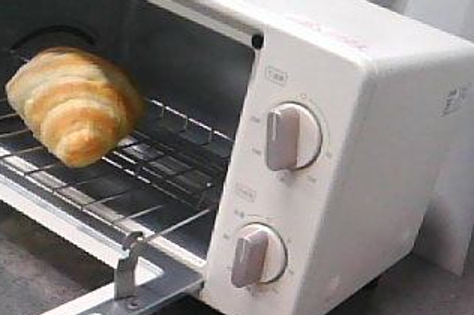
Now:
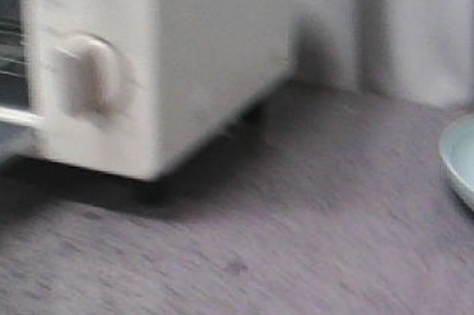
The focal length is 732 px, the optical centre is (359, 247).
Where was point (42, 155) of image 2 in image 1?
[203, 299]
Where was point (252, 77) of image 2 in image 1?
[379, 262]
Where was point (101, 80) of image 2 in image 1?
[265, 263]
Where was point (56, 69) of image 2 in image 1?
[233, 243]
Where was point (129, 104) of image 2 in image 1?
[280, 284]
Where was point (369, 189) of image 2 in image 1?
out of view
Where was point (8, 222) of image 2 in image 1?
out of view
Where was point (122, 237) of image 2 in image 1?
out of view
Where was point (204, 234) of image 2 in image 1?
out of view
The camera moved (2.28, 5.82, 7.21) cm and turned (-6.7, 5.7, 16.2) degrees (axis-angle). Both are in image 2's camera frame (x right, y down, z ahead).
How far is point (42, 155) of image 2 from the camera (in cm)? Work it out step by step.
Match in image 1: (203, 299)
Lens distortion: small
With the camera's turn undone = (203, 299) rotated by (6.7, -5.7, -16.2) degrees = (136, 267)
Parallax in y = 267 - 155 = 112 px
Pixels from centre = 267 - 247 = 20 px
Depth = (focal length * move down - pixels from centre * move ahead) / parallax = (732 * 5.82 - 20 * 7.21) / 112 = (4260.24 - 144.2) / 112 = 4116.04 / 112 = 36.8 cm
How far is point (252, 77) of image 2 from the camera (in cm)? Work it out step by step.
Match in image 1: (379, 262)
Lens distortion: small
With the camera's turn undone = (379, 262) rotated by (6.7, -5.7, -16.2) degrees = (298, 181)
Parallax in y = 181 - 77 = 104 px
Pixels from centre = 181 - 247 = -66 px
Depth = (focal length * move down - pixels from centre * move ahead) / parallax = (732 * 5.82 - (-66) * 7.21) / 104 = (4260.24 - (-475.86)) / 104 = 4736.1 / 104 = 45.5 cm
